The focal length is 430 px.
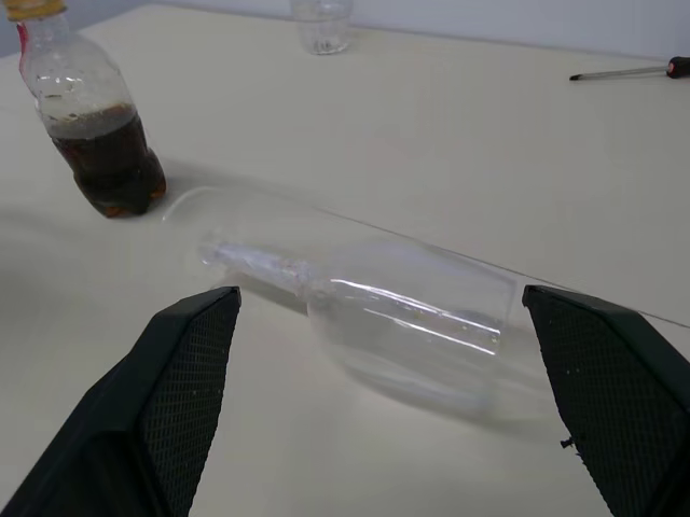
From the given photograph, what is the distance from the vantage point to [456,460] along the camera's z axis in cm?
19.1

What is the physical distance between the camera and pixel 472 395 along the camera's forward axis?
8.41 inches

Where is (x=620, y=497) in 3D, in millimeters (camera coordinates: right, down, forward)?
(45, 38, 68)

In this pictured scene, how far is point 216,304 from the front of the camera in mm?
87

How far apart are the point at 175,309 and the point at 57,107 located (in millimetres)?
269

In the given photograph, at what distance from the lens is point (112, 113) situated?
290 mm

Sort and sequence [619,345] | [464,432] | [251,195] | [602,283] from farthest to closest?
[251,195] → [602,283] → [464,432] → [619,345]

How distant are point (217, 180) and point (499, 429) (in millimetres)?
281

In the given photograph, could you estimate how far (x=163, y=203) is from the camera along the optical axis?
1.127 ft

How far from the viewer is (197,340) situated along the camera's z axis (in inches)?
2.97

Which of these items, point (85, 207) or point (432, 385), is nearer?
point (432, 385)

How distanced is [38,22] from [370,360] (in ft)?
0.904

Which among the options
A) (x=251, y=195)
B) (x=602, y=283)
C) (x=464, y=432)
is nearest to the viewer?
(x=464, y=432)

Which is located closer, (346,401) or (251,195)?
(346,401)

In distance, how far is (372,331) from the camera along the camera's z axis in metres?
0.242

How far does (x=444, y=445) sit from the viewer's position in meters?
0.198

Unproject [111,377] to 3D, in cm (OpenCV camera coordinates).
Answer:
(-3.4, 1.7, 6.2)

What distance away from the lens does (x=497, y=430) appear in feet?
0.654

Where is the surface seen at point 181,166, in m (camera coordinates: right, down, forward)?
(-0.141, -0.082, 0.377)

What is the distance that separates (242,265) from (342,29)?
16.26 inches

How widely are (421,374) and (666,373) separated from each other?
0.552ft

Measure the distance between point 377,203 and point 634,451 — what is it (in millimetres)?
270
